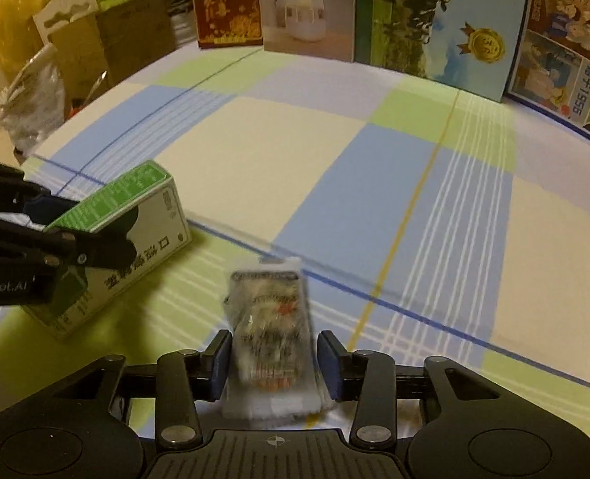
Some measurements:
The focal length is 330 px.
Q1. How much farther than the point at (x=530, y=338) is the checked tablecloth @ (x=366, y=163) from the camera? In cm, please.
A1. 10.1 cm.

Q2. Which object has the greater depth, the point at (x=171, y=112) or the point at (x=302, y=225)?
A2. The point at (x=171, y=112).

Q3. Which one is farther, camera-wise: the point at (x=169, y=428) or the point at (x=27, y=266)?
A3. The point at (x=27, y=266).

